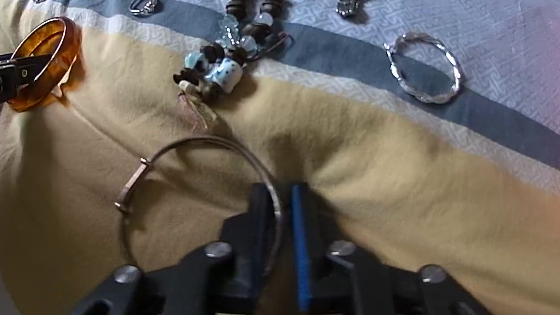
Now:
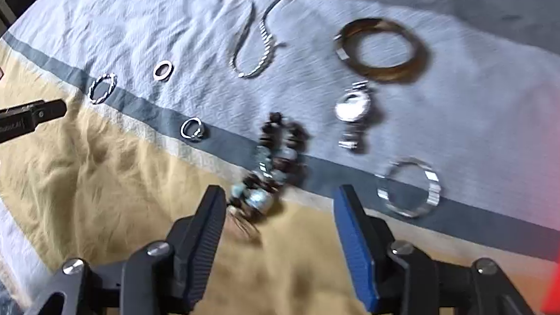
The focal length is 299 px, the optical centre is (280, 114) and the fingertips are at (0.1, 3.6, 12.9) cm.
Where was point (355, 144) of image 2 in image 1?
[350, 12]
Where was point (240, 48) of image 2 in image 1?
out of view
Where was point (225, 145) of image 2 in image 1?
[181, 18]
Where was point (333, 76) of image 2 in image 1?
out of view
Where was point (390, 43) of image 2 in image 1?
out of view
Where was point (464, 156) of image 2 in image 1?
[481, 47]
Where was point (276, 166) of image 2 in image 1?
[247, 32]
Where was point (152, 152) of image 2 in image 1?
[91, 36]
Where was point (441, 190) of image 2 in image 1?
[461, 78]
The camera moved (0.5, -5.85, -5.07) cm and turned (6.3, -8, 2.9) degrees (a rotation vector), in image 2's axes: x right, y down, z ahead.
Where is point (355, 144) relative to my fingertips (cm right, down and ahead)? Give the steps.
In image 1: (350, 12)
Lens distortion: small
Without the rotation = (350, 12) rotated by (-6.3, 8, -2.9) degrees = (388, 40)
Shift in y = 40 − 144 = -104 px
Pixels from centre = 40 − 114 = -74 px
Depth = (focal length × move down − pixels from centre × move ahead) / shift = (299 × (-5.85) − (-74) × (-5.07)) / (-104) = (-1749.15 − 375.18) / (-104) = -2124.33 / (-104) = 20.4 cm
Right of the camera = (x − centre x) × depth / focal length = (355 − 280) × 20.4 / 299 = 5.1 cm
Down from the camera = (y − centre y) × depth / focal length = (144 − 114) × 20.4 / 299 = 2.0 cm
From the fingertips = (right, down, depth) − fingertips = (5.1, 2.0, 20.4) − (0.1, 3.6, 12.9) = (5.0, -1.6, 7.5) cm
Between the fingers? no
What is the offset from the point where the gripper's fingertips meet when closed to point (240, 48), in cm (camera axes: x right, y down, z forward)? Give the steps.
In image 1: out of view, so can't triangulate
Depth by eye ≈ 27.6 cm
Right of the camera ≈ -3.8 cm
Down from the camera ≈ -6.2 cm
From the fingertips = (right, down, depth) − fingertips = (-3.8, -6.2, 27.6) − (0.1, 3.6, 12.9) = (-3.9, -9.8, 14.7) cm
Between the fingers? no
